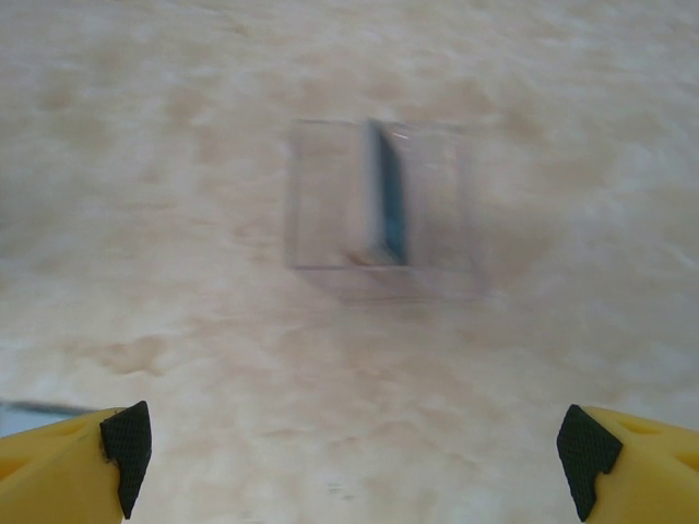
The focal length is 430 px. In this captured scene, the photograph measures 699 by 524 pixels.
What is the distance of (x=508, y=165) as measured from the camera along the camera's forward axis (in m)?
0.31

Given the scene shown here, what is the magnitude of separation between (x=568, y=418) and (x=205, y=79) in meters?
0.40

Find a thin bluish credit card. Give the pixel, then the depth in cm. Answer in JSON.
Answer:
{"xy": [389, 202], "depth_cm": 24.6}

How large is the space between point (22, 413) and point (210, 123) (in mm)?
251

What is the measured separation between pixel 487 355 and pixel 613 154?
0.18 meters

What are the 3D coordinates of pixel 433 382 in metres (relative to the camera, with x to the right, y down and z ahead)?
(0.050, 0.070, 0.260)

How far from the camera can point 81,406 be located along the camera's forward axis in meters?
0.28

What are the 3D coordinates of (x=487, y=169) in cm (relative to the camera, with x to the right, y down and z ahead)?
(10.1, -7.1, 31.3)

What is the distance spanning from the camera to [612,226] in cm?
28.5

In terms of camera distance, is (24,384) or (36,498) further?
(24,384)

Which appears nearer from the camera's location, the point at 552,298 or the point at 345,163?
the point at 552,298

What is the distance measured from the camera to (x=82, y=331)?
0.30 meters

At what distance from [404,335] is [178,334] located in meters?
0.15

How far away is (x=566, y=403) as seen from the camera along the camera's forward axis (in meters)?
0.25

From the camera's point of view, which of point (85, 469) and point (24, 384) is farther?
point (24, 384)

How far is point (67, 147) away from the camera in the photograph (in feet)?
1.22

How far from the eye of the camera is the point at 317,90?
0.36 m

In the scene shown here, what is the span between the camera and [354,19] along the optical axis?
0.39 m

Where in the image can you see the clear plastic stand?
[328,197]
